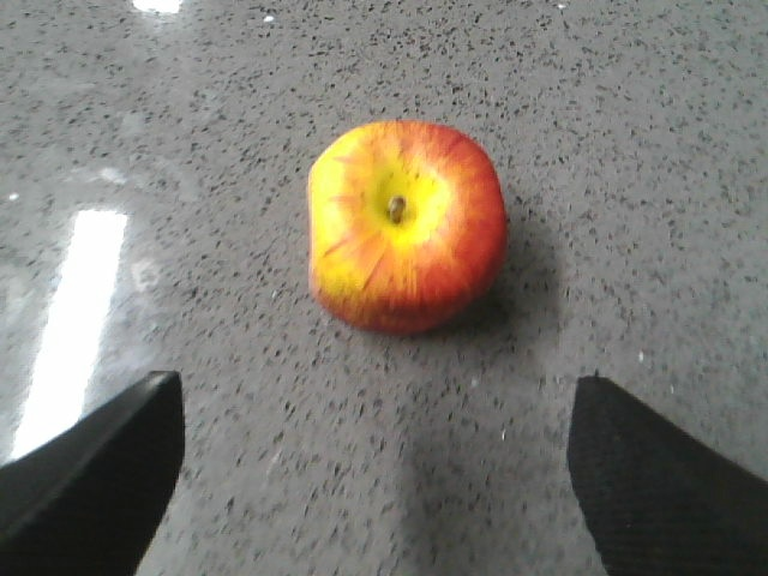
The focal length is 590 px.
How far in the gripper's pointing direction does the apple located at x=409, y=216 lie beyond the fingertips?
0.079m

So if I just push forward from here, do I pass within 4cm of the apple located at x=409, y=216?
Yes

